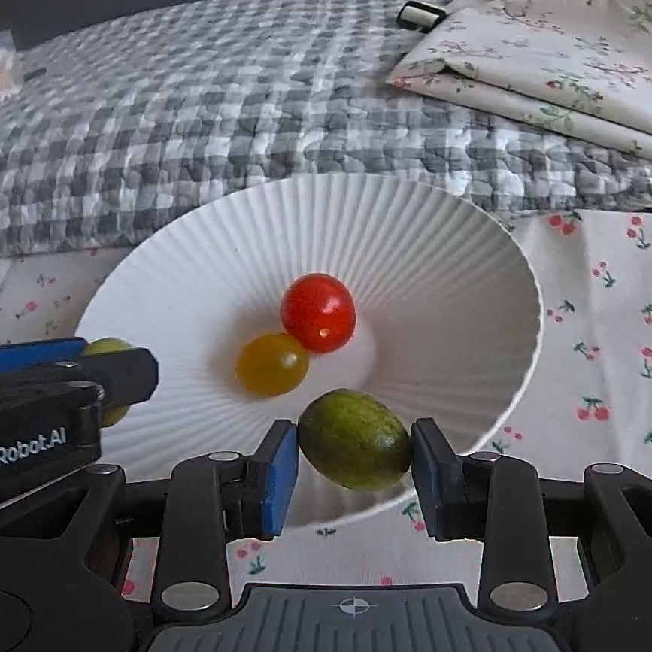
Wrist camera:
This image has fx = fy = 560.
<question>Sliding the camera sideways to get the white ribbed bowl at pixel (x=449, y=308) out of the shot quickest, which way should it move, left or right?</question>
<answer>Left.</answer>
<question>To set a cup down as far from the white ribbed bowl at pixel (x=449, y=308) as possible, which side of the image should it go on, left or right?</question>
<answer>Left.</answer>
